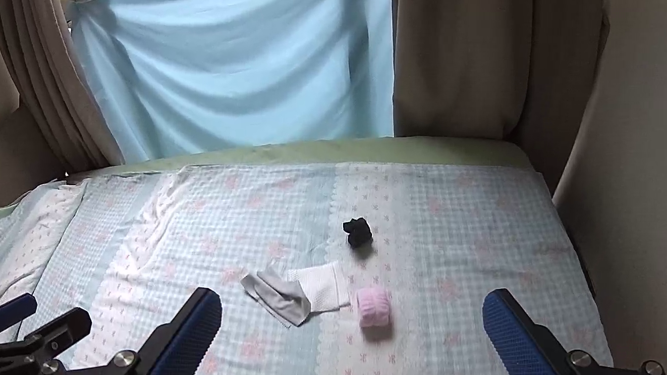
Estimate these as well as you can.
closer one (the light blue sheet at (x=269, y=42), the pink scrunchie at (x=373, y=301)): the pink scrunchie
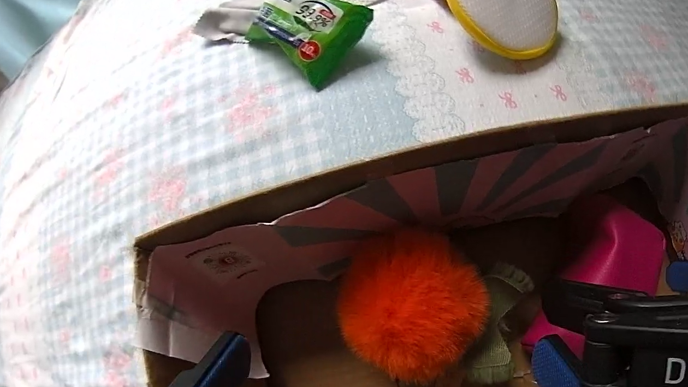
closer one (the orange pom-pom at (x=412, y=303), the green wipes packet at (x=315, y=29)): the orange pom-pom
